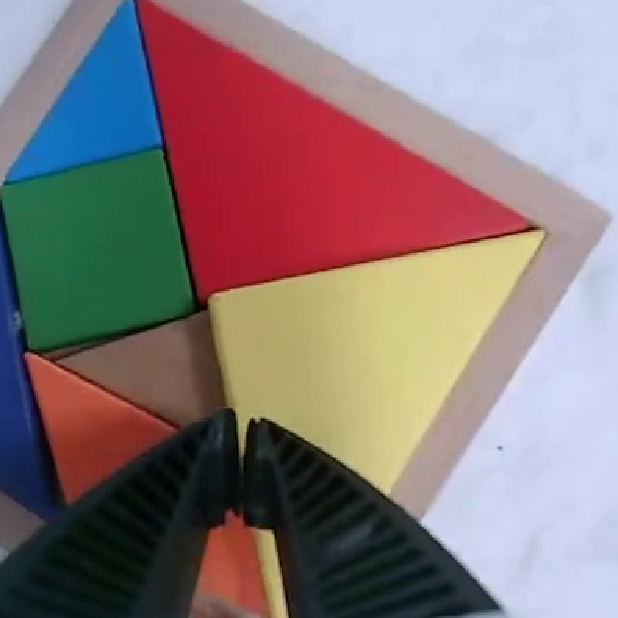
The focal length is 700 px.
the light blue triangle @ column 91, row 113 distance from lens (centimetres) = 15.3
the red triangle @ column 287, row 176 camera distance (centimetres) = 15.0
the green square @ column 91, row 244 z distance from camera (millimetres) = 151
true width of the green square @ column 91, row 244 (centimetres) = 3.6
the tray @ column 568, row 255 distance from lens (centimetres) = 14.6
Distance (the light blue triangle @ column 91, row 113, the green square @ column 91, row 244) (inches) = 1.1
